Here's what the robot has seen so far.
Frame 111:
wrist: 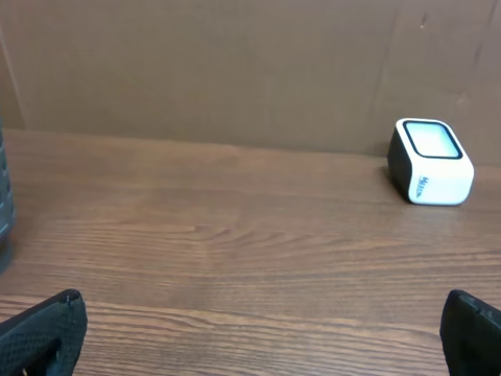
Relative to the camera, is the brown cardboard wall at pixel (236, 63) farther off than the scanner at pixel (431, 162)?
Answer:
yes
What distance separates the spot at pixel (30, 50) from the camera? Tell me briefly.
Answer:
The spot at pixel (30, 50) sits about 23.5in away.
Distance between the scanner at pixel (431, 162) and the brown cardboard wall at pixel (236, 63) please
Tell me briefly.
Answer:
I get 13.5in.
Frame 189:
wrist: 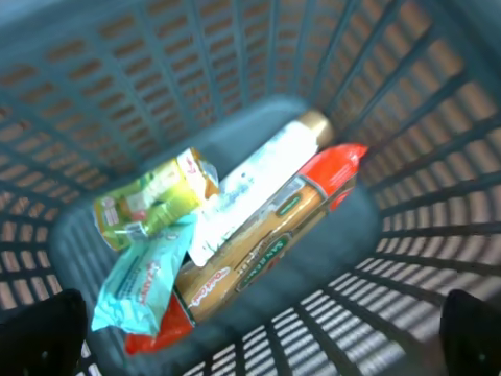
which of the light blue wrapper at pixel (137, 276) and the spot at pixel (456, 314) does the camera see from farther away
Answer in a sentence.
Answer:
The farther one is the light blue wrapper at pixel (137, 276).
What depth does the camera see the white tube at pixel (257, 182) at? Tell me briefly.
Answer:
About 14.6in from the camera.
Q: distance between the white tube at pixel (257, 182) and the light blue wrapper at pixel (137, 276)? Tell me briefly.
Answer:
I get 6.1in.
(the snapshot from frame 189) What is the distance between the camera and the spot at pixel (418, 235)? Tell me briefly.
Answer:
Its depth is about 12.1in.
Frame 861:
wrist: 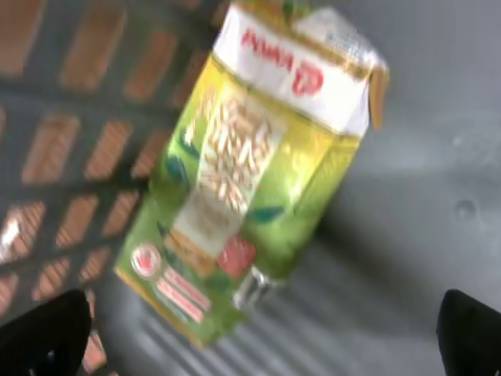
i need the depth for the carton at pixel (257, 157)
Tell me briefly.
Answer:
Looks like 4.6in.
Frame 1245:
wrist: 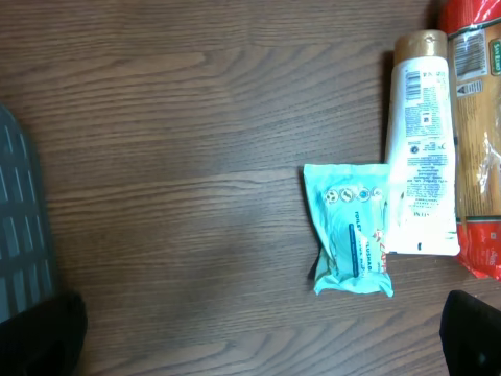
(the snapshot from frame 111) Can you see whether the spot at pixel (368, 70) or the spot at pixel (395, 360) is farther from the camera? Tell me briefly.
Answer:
The spot at pixel (368, 70) is more distant.
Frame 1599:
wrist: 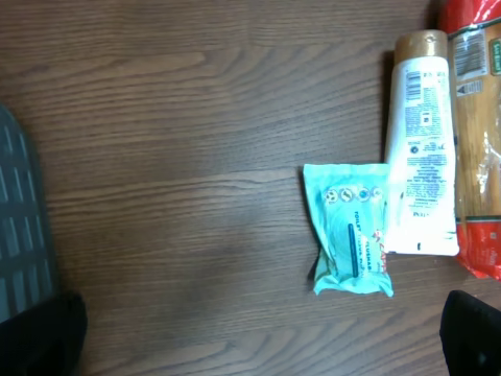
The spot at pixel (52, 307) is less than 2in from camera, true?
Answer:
no
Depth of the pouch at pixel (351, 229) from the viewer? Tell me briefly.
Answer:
I'd say 12.5in.
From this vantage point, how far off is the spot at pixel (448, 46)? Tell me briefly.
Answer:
Around 12.8in.
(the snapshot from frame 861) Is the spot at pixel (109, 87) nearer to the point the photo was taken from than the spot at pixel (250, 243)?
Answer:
yes
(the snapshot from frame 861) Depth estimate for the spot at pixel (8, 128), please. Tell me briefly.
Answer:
3.6in or so.
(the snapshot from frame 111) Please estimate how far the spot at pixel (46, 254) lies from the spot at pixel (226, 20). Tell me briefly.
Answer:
approx 16.6in
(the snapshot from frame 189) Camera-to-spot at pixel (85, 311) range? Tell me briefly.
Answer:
Roughly 3.8in.
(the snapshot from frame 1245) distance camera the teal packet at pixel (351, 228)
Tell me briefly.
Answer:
It's 12.4in away.
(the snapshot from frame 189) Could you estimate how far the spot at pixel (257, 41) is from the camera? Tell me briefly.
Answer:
Its depth is about 11.8in.
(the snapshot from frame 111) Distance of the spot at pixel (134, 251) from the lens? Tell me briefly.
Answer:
14.3in or so.
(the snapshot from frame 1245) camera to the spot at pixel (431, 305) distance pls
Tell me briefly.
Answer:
I'd estimate 13.8in.
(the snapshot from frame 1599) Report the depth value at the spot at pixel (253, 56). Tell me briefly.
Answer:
Somewhere near 13.4in.
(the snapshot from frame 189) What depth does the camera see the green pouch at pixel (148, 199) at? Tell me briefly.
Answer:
Roughly 14.6in from the viewpoint.
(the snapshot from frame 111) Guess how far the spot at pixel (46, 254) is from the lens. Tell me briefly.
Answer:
Close to 13.8in.
